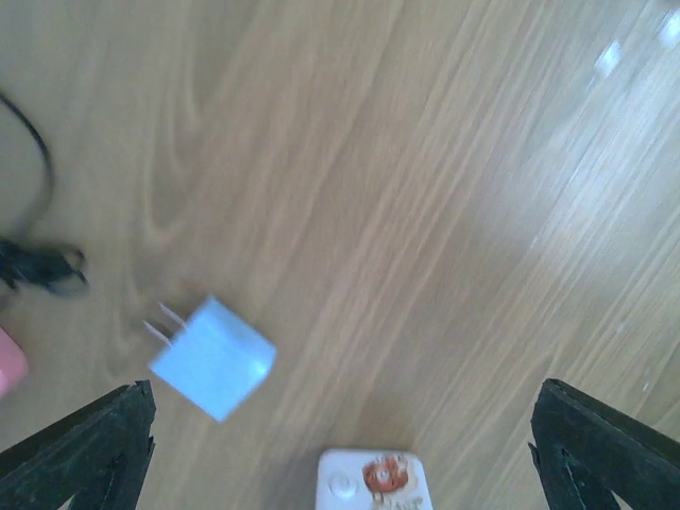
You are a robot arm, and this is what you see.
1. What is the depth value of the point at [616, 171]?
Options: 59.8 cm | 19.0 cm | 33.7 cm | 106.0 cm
19.0 cm
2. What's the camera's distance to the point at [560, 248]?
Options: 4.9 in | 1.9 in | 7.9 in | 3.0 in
7.9 in
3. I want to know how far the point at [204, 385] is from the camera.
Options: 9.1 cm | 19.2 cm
19.2 cm
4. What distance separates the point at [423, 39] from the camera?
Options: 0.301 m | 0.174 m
0.174 m
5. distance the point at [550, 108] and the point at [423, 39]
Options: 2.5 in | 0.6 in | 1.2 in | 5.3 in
2.5 in
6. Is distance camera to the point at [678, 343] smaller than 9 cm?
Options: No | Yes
No
